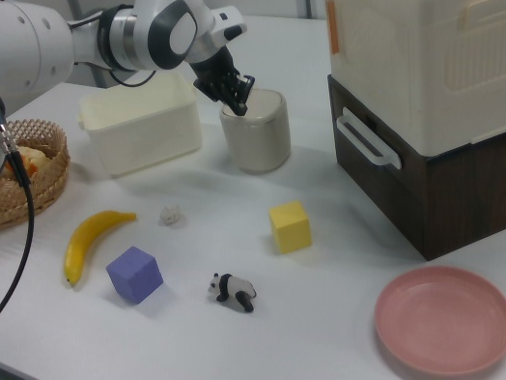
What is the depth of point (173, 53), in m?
0.894
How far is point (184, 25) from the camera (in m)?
0.906
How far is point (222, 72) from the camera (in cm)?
105.1
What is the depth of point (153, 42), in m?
0.872
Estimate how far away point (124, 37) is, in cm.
88.7
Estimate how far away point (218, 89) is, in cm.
111.3
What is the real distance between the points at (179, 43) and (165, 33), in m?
0.031
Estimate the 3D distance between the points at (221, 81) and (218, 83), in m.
0.018
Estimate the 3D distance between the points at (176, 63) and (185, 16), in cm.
7.3
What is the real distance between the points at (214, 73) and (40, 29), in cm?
40.1
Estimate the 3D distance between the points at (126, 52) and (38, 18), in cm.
21.9
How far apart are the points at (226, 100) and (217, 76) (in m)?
0.093
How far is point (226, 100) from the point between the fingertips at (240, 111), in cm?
4.9
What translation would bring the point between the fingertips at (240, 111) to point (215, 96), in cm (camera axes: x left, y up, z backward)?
4.6, 2.8, 3.3
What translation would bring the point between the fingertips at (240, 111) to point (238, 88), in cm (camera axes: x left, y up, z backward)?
0.1, 4.1, 5.3
